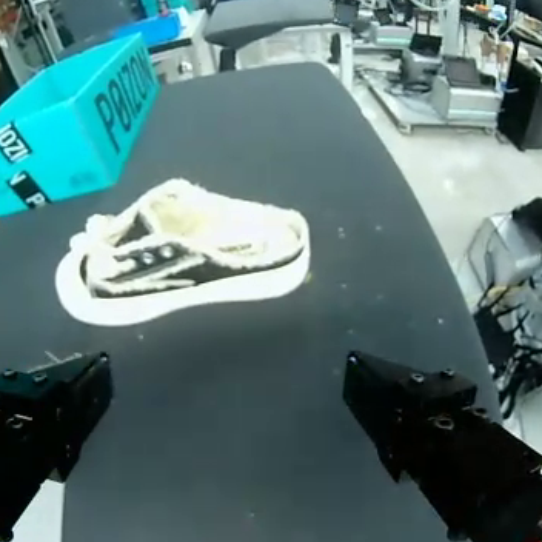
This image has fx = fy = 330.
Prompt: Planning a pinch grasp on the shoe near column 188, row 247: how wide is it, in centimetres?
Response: 11.6 cm

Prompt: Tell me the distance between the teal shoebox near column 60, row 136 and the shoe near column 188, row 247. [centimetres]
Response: 29.5 cm

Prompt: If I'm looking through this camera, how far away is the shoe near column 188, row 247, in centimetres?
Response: 24.5 cm

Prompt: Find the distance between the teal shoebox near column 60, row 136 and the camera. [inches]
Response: 15.6 in

